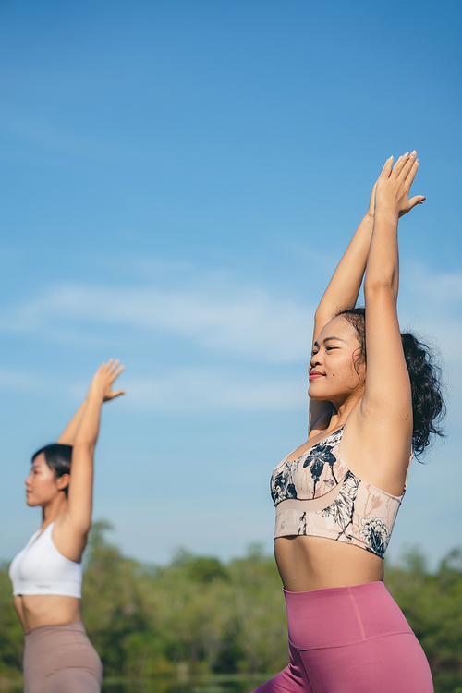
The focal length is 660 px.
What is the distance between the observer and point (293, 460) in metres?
2.58

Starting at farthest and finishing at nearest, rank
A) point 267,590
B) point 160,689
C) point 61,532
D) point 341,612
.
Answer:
point 267,590
point 160,689
point 61,532
point 341,612

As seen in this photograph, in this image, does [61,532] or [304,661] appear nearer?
[304,661]

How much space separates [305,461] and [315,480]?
10cm

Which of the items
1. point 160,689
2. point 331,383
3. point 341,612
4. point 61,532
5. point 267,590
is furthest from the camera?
point 267,590

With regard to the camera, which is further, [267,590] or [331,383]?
[267,590]

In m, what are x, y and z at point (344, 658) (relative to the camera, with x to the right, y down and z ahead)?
(0.38, 1.06, 2.22)

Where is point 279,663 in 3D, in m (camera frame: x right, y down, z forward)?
(3.02, 19.74, 40.84)

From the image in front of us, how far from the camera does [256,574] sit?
53500 mm

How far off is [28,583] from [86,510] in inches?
21.5

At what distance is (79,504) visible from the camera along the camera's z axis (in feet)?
13.9

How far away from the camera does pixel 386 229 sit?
2611 mm

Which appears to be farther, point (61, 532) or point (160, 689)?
point (160, 689)

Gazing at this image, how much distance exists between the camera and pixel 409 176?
2.88 metres

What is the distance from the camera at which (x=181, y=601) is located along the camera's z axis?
46.9 metres

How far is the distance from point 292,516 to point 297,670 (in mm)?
582

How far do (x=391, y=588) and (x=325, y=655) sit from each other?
147ft

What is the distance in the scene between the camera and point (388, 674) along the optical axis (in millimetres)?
2145

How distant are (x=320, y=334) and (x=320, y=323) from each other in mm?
560

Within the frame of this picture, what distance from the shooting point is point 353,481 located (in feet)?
7.68

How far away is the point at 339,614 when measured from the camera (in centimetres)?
226

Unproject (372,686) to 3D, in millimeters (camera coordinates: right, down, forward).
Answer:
(464, 1111, 2148)

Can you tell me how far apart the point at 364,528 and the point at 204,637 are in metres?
47.1
